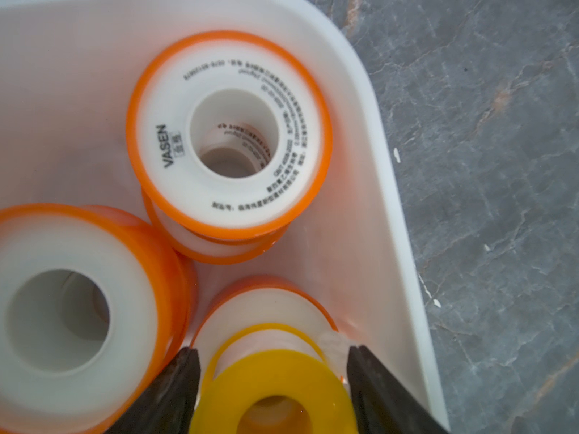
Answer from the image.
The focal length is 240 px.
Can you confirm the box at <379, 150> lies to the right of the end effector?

yes

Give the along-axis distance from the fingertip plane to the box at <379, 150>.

Something like 0.7 in.

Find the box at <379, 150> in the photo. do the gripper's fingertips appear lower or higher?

In the photo, the gripper's fingertips appear lower than the box at <379, 150>.

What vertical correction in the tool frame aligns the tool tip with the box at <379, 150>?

The gripper should go 2.8 in up.

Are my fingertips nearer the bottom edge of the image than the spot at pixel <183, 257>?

Yes.

